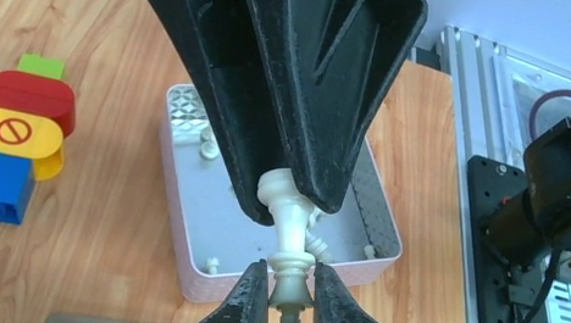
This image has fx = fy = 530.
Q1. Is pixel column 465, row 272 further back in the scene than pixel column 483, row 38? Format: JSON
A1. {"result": false}

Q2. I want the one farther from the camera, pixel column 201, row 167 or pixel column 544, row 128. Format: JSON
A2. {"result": "pixel column 544, row 128"}

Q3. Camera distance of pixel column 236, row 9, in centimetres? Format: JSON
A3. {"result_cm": 17.2}

